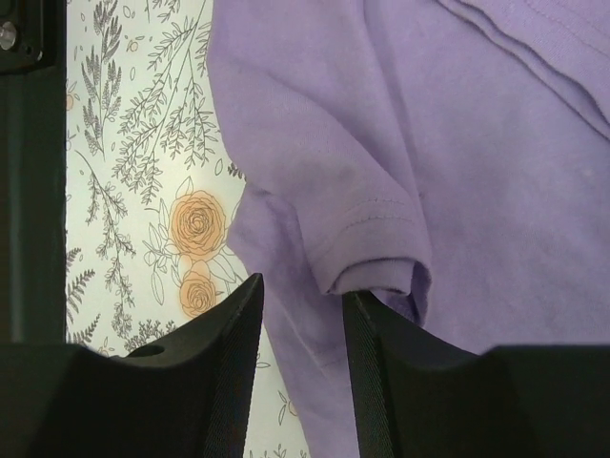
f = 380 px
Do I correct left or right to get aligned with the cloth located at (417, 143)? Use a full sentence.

For alignment with the cloth, the direction of travel is right.

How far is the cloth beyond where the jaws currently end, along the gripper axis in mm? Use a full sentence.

Measured along the approach axis, the fingertips are short of the cloth by 55 mm.

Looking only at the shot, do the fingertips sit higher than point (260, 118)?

No.

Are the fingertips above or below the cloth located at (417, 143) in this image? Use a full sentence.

In the image, the fingertips are below the cloth located at (417, 143).

